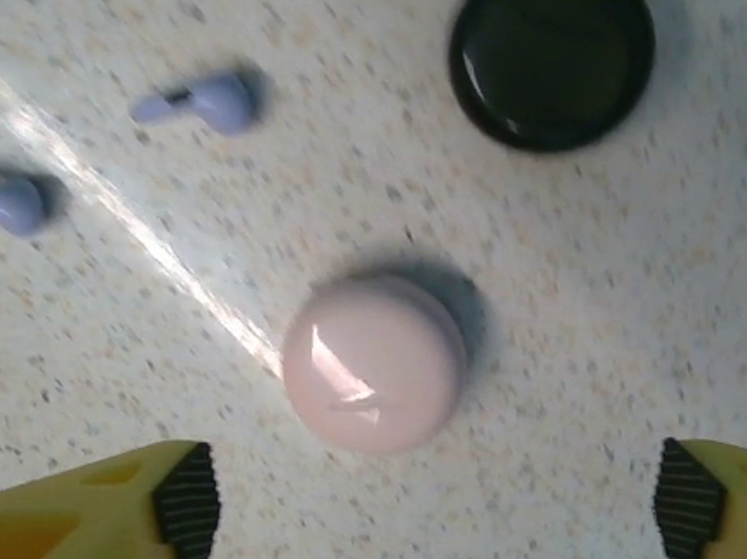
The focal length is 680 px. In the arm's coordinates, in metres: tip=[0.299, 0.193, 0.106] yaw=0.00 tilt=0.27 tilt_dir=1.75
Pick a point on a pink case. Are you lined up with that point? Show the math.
Pink case: pixel (376, 364)
Where the gripper would land: (451, 277)
Error right in the image ~ -0.019 m
Error up in the image ~ -0.018 m
Image right, in the arm's axes = (cos(yaw), sin(yaw)) = (cos(0.00), sin(0.00)) = (1.000, 0.000)
Image up, in the arm's axes = (-sin(yaw), cos(yaw)) = (0.000, 1.000)
Move = error right * image right + error up * image up = -0.019 * (1.000, 0.000) + (-0.018) * (0.000, 1.000) = (-0.019, -0.018) m
Target = tip + move = (0.299, 0.193) + (-0.019, -0.018) = (0.280, 0.175) m
Length of the move = sqrt((-0.019)**2 + (-0.018)**2) = 0.026 m
Lined up (within 0.02 m)? 0.026 >= 0.02, so no
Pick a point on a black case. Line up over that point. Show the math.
Black case: pixel (551, 49)
Where the gripper would land: (451, 277)
Error right in the image ~ 0.024 m
Error up in the image ~ 0.059 m
Image right, in the arm's axes = (cos(yaw), sin(yaw)) = (cos(0.00), sin(0.00)) = (1.000, 0.000)
Image up, in the arm's axes = (-sin(yaw), cos(yaw)) = (0.000, 1.000)
Move = error right * image right + error up * image up = 0.024 * (1.000, 0.000) + 0.059 * (0.000, 1.000) = (0.024, 0.059) m
Target = tip + move = (0.299, 0.193) + (0.024, 0.059) = (0.323, 0.252) m
Length of the move = sqrt(0.024**2 + 0.059**2) = 0.064 m
Already lined up (within 0.02 m)? 0.064 >= 0.02, so no
